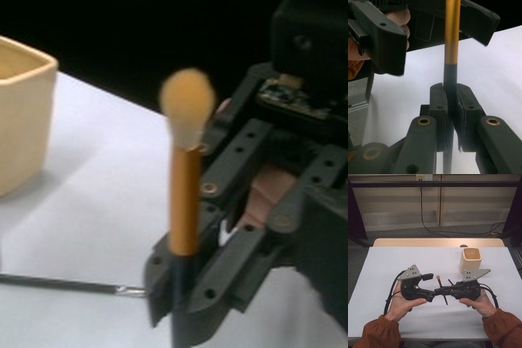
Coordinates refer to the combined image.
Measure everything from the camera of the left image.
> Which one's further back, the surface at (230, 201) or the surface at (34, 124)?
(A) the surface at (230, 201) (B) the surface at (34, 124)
(B) the surface at (34, 124)
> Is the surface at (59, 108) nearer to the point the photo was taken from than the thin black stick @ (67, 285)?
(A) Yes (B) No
(B) No
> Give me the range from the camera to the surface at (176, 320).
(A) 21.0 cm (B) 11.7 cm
(B) 11.7 cm
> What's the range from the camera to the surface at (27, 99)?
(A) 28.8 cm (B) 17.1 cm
(A) 28.8 cm
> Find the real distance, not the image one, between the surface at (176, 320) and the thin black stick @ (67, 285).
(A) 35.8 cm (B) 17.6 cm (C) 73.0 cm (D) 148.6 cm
(B) 17.6 cm
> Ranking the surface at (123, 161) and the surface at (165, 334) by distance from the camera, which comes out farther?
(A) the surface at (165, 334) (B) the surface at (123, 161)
(B) the surface at (123, 161)
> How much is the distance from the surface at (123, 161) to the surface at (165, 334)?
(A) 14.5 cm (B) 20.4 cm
(B) 20.4 cm
